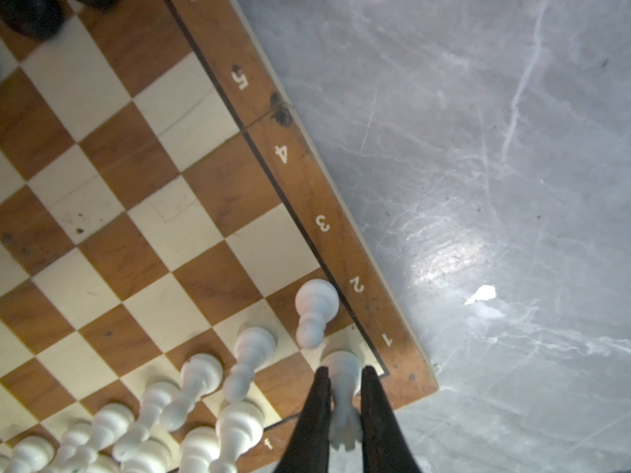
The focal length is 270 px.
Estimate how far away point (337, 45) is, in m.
0.094
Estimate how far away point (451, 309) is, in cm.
11.9
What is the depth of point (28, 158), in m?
0.093
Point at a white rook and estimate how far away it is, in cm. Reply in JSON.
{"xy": [343, 392], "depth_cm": 8.7}
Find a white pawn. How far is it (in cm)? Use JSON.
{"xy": [315, 313], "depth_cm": 8.9}
